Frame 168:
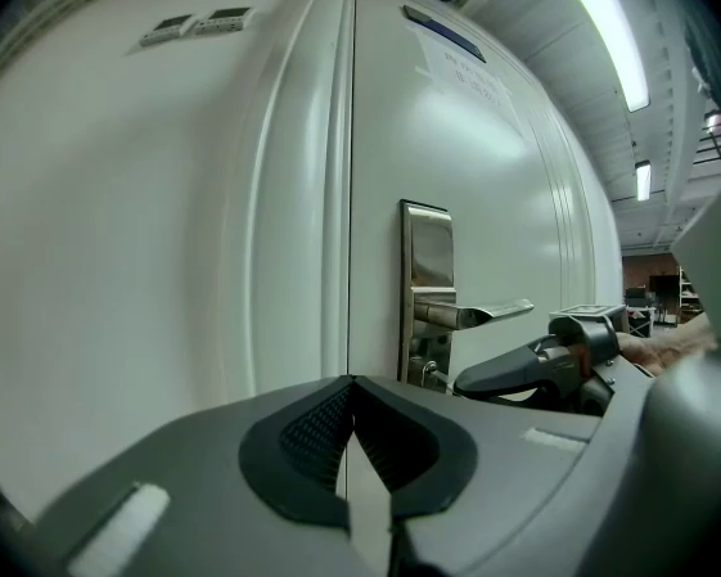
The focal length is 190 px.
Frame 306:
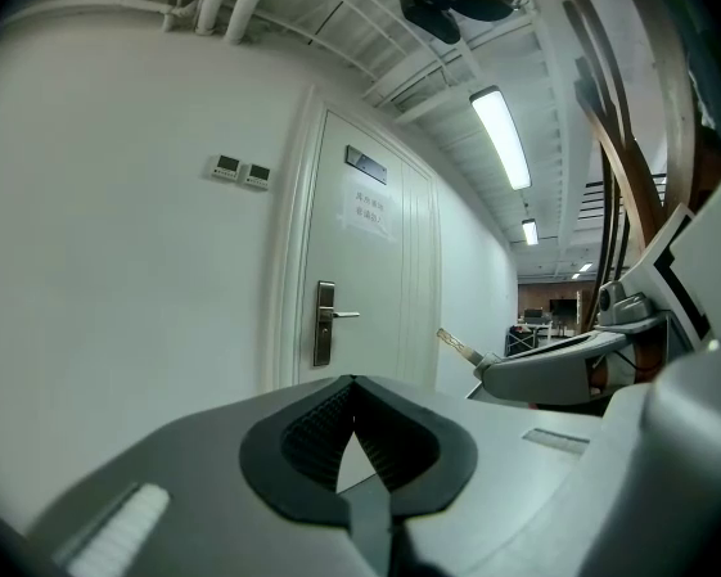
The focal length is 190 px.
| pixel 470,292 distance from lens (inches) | 68.6 |
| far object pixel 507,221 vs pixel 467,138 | pixel 507,221 |
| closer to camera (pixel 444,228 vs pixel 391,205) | pixel 391,205 |
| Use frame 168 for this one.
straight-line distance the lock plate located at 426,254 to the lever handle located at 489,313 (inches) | 3.5 |
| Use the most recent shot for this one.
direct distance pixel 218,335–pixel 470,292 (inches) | 76.1 |
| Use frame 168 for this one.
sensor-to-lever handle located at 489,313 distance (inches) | 6.2 |
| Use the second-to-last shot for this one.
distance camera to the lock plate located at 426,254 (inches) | 8.2 |
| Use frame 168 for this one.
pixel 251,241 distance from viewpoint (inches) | 5.5 |
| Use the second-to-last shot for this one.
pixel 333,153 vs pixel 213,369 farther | pixel 333,153 |
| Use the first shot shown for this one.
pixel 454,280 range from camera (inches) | 9.2 |
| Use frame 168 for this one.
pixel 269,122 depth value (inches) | 5.3 |
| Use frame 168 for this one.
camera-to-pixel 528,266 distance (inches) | 12.0 |
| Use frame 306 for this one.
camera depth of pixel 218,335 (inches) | 19.3 |
